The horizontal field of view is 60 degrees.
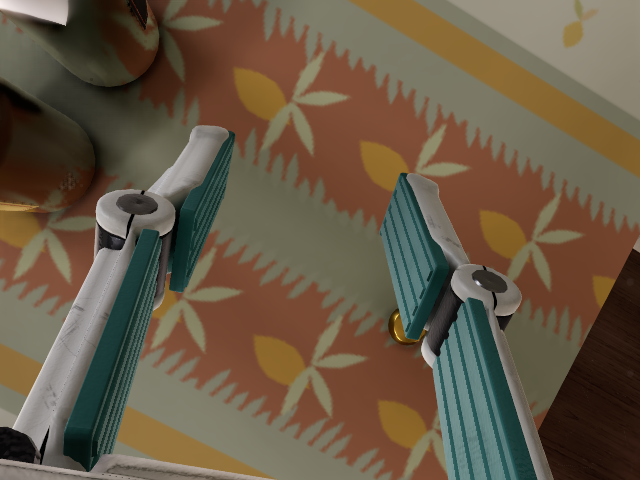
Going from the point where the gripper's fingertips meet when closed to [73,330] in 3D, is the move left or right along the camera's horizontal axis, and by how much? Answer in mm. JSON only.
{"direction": "left", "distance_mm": 40}

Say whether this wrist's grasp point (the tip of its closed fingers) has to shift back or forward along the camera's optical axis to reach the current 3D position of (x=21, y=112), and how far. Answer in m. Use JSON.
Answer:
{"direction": "forward", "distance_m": 0.106}

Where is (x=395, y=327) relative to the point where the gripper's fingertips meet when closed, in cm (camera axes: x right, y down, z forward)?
(6.1, 7.7, 25.5)

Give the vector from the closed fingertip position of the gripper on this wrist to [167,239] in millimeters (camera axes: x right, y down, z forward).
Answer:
(-31, 10, -47)

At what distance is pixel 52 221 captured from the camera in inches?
15.85

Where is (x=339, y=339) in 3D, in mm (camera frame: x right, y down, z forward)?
(15, 77, 429)

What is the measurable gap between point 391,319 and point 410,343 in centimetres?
2.4

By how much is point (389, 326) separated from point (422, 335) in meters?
0.026

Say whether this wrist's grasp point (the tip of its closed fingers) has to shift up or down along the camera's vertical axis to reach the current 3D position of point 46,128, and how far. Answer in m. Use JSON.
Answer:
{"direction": "up", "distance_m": 0.053}

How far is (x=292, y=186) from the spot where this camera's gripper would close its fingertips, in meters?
0.253

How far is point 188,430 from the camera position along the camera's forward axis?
416 millimetres

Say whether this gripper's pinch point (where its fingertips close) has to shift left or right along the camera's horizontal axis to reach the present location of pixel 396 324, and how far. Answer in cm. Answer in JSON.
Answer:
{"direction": "right", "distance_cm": 6.2}

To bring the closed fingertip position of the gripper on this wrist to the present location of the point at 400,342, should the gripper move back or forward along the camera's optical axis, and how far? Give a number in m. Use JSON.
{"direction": "forward", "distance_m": 0.259}

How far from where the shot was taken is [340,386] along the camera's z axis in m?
0.429

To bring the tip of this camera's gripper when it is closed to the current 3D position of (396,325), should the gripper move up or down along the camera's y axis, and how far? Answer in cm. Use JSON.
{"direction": "down", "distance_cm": 7.6}

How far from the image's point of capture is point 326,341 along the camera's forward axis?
0.427 metres

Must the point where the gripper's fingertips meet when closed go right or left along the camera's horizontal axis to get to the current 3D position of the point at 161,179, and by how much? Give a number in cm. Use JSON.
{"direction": "left", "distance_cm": 4.0}

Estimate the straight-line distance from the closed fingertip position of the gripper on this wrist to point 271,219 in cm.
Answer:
25.1

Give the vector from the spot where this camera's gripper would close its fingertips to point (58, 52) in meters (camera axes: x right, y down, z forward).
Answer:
(-0.151, -0.101, 0.155)
